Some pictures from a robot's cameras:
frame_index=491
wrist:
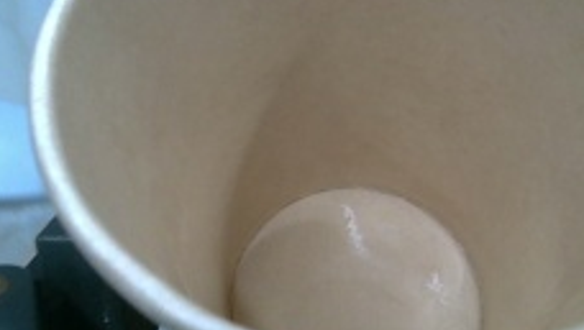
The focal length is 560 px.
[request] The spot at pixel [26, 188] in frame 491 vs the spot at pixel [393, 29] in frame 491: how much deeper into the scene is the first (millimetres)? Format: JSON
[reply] {"answer_mm": 59}
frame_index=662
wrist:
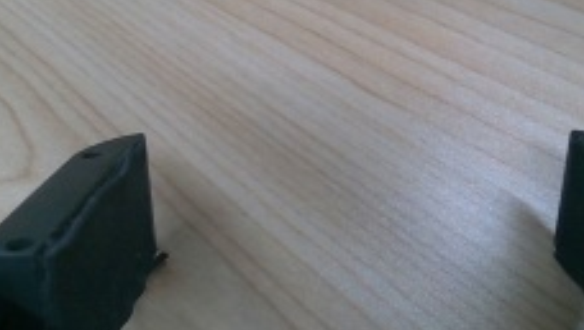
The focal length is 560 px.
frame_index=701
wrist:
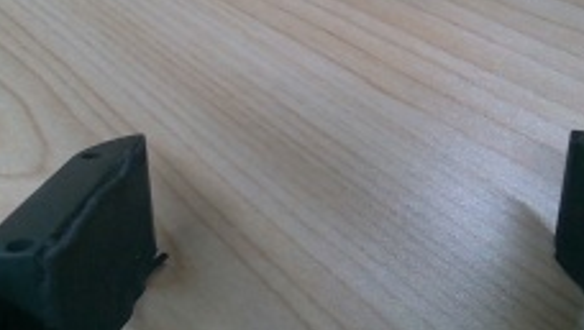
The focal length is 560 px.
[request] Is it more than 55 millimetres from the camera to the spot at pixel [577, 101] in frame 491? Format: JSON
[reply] {"answer": true}
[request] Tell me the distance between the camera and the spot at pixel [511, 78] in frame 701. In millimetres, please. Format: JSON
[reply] {"answer_mm": 120}
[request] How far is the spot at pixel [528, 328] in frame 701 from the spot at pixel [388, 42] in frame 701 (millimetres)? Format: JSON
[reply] {"answer_mm": 66}
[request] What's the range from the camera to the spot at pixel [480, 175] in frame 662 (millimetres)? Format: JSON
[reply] {"answer_mm": 111}
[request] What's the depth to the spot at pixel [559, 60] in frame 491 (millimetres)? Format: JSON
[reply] {"answer_mm": 87}
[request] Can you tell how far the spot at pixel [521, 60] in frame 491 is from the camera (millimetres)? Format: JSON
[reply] {"answer_mm": 92}
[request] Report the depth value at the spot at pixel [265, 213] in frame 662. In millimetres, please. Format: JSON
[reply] {"answer_mm": 109}
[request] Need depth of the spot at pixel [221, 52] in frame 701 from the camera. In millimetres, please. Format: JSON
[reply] {"answer_mm": 125}
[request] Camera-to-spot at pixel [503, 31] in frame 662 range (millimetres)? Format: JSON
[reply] {"answer_mm": 126}
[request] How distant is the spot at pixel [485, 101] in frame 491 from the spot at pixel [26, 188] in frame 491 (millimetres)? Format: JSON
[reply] {"answer_mm": 130}
